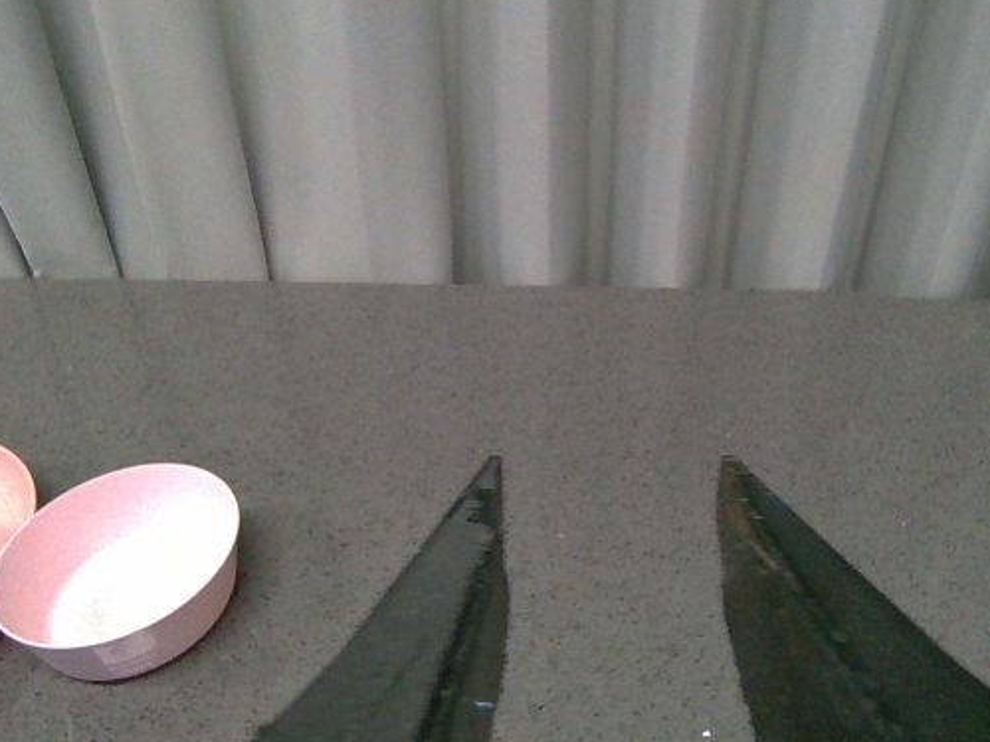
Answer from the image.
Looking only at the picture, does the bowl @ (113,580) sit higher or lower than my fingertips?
Lower.

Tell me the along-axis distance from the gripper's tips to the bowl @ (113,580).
Around 222 millimeters.

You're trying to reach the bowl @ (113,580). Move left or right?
Left.

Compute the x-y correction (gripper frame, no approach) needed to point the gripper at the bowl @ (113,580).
240 millimeters left, then 285 millimeters down.

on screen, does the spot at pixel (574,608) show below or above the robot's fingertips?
Below.

